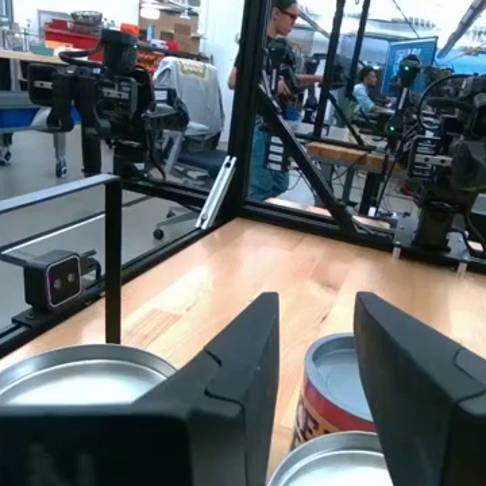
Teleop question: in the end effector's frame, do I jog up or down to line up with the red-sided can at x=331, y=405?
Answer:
down
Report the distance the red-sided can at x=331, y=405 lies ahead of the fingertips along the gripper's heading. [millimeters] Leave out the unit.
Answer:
41
